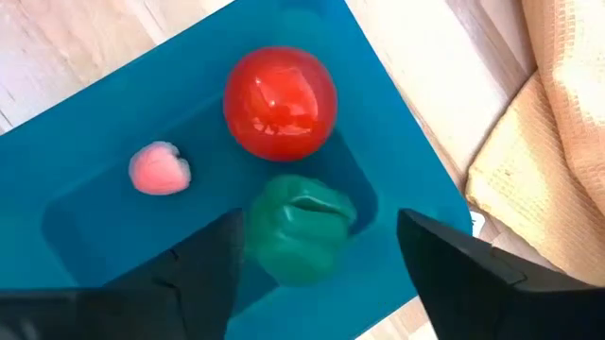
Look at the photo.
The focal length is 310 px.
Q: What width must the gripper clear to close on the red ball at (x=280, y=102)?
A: 4.9 cm
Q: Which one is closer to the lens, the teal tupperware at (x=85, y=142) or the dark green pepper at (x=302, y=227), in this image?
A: the dark green pepper
